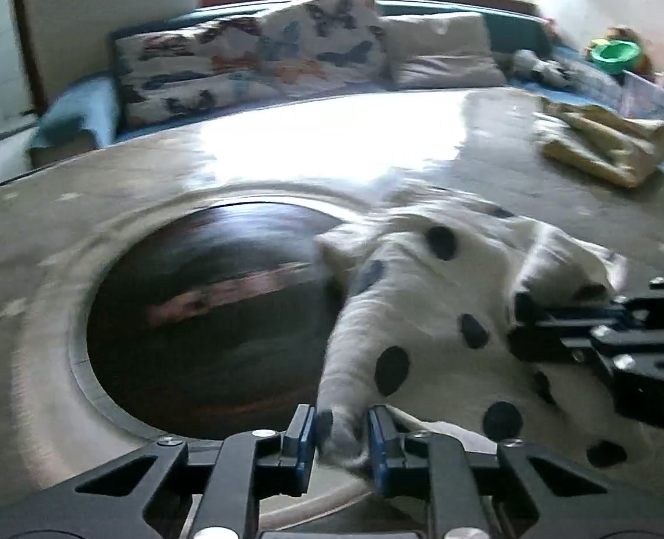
1. Where in the image can you see a dark round inset?
(207, 321)
2. what depth is point (523, 482) at
Reply in plain English.
Maybe 6.9 cm.
3. Guess how far point (153, 116) is from the lens. Reply in plain English.
143.1 cm.
4. Next, the distance between point (31, 102) and the green bowl near (615, 52). Reply in plain English.
284.5 cm or so.
5. For this image, determine the depth of the folded beige garment near (606, 141). Reply in plain English.
Somewhere near 45.0 cm.
